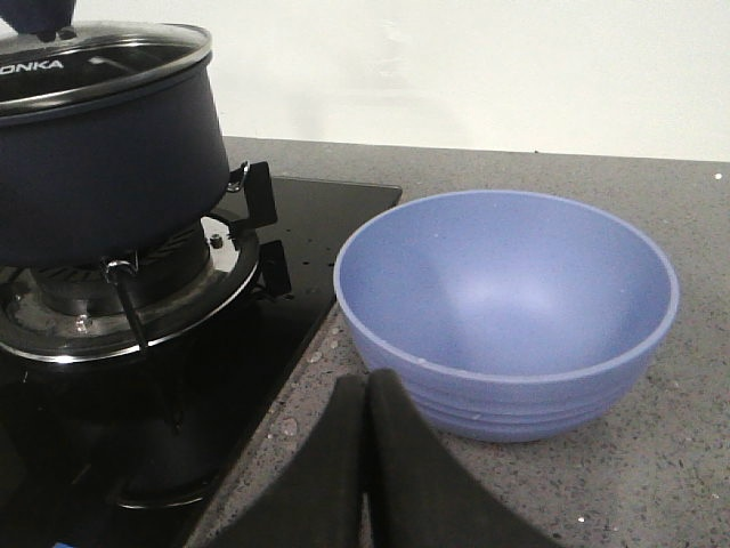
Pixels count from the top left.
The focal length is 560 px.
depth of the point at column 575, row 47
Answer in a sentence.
The point at column 575, row 47 sits 48.7 cm from the camera.
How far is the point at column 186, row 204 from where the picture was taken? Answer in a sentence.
Judging by eye, the point at column 186, row 204 is 31.2 cm from the camera.
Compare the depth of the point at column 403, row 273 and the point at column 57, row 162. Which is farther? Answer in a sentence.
Comparing the point at column 57, row 162 and the point at column 403, row 273, the more distant object is the point at column 403, row 273.
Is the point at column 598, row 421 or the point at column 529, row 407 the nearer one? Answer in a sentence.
Weighing the point at column 598, row 421 against the point at column 529, row 407 for camera distance, the nearer is the point at column 529, row 407.
